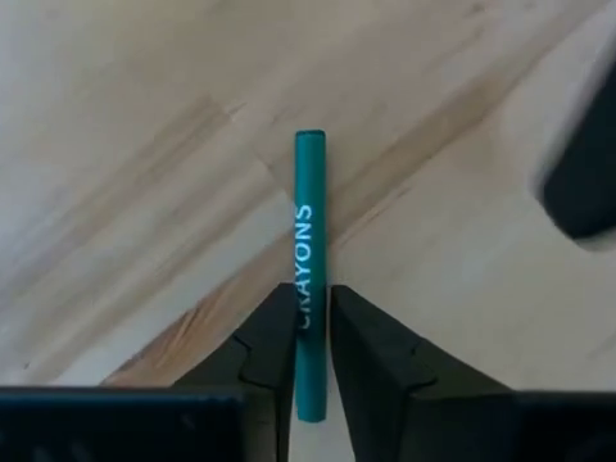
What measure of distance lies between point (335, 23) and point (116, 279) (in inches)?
3.42

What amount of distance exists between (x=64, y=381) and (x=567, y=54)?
0.164 meters

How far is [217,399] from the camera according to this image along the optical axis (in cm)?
3.4

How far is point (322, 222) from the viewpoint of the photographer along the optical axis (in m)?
0.107

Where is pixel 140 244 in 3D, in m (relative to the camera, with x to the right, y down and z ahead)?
(-0.042, 0.003, 0.102)

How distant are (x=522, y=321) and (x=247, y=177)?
9.0cm

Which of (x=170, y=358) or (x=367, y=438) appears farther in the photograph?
(x=170, y=358)

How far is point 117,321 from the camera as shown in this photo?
4.01 inches

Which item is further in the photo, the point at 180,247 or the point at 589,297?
the point at 589,297

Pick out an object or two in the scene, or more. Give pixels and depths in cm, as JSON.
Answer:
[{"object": "green crayon", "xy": [308, 231], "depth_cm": 10.5}]

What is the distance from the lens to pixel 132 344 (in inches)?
4.05

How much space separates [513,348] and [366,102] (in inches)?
3.27

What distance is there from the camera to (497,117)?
0.120m

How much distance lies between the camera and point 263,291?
0.109m

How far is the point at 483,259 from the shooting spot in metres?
0.121

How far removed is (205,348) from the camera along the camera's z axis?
10.7cm

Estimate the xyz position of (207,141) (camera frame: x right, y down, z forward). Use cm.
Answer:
(-2.6, -2.3, 10.4)

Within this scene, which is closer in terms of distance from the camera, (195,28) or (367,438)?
(367,438)
